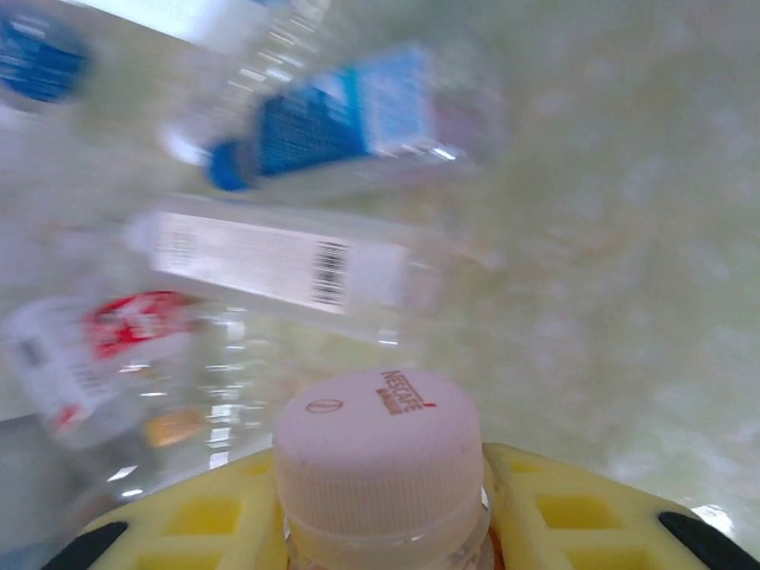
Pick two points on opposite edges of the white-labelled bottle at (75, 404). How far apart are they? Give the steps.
True size ≈ 5.7 cm
Opposite edges: (43, 423), (113, 383)
Size in pixels = √((113 - 43)² + (423 - 383)²) = 81 px
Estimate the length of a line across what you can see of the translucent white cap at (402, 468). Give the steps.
True size ≈ 3.2 cm
Opposite edges: (276, 476), (483, 463)
Size in pixels = √((483 - 276)² + (476 - 463)²) = 207 px
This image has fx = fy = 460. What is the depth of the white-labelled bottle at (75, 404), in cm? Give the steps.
Distance = focal length · true size / size in pixels = 460 · 5.7 / 81 = 32.4 cm
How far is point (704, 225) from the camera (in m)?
0.185
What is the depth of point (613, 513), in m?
0.067
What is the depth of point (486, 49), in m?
0.223
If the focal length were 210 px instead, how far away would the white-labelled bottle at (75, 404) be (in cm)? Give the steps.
Distance = focal length · true size / size in pixels = 210 · 5.7 / 81 = 14.8 cm
